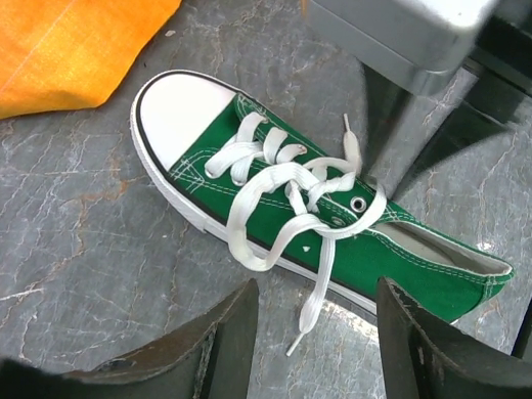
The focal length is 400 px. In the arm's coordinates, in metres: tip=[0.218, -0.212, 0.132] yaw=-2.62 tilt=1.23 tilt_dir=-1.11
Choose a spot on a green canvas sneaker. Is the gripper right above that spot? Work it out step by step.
Green canvas sneaker: at (214, 127)
Spot straight below the gripper: (285, 329)
Offset right in the picture ≈ -0.051 m
Offset up in the picture ≈ 0.117 m
Picture right, in the arm's axes = (cos(yaw), sin(yaw)) = (cos(-2.62), sin(-2.62)) = (-0.867, -0.498)
Picture up, in the arm's axes = (-sin(yaw), cos(yaw)) = (0.498, -0.867)
Move = offset right × picture right + offset up × picture up = -0.051 × (-0.867, -0.498) + 0.117 × (0.498, -0.867) = (0.102, -0.076) m
Target = tip + move = (0.218, -0.212) + (0.102, -0.076) = (0.320, -0.288) m
Distance to move = √(0.102² + (-0.076)²) = 0.127 m
Lined up (within 0.02 m)? 0.127 ≥ 0.02, so no
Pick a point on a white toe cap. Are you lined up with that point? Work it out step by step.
White toe cap: at (179, 103)
Spot straight below the gripper: (285, 329)
Offset right in the picture ≈ -0.075 m
Offset up in the picture ≈ 0.133 m
Picture right, in the arm's axes = (cos(yaw), sin(yaw)) = (cos(-2.62), sin(-2.62)) = (-0.867, -0.498)
Picture up, in the arm's axes = (-sin(yaw), cos(yaw)) = (0.498, -0.867)
Move = offset right × picture right + offset up × picture up = -0.075 × (-0.867, -0.498) + 0.133 × (0.498, -0.867) = (0.131, -0.078) m
Target = tip + move = (0.218, -0.212) + (0.131, -0.078) = (0.349, -0.290) m
Distance to move = √(0.131² + (-0.078)²) = 0.152 m
Lined up (within 0.02 m)? 0.152 ≥ 0.02, so no
